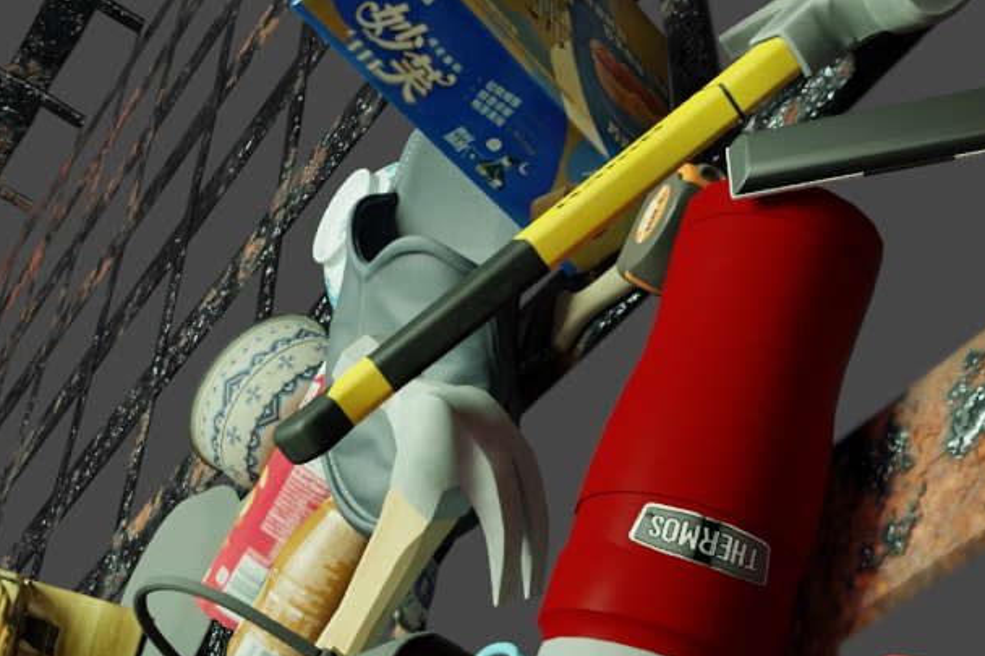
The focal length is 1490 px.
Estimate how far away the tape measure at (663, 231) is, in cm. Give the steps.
Edge pixels: (698, 165), (633, 286)
Actual size ≈ 6.2 cm
Size in the image = √((698 - 633)² + (286 - 165)²) = 137 px
Distance = focal length × actual size / size in the image = 1490 × 6.2 / 137 = 67.4 cm
